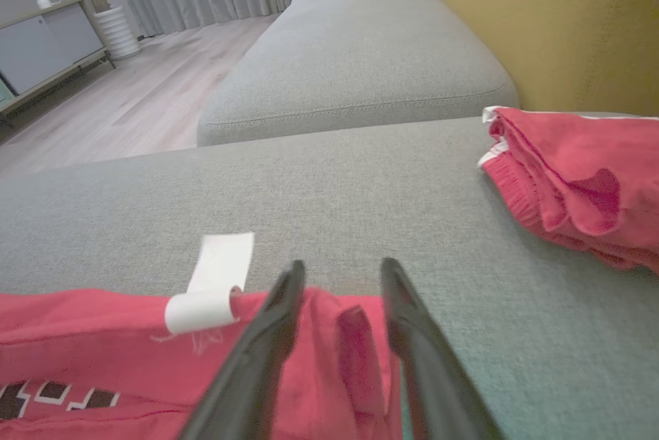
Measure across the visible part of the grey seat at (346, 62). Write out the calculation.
True span ≈ 49.2 cm
Edges: (227, 75), (486, 47)
Span in pixels = √((486 − 227)² + (75 − 47)²) = 261 px
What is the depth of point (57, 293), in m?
0.190
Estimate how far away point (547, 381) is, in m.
0.133
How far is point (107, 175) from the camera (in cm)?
33.5
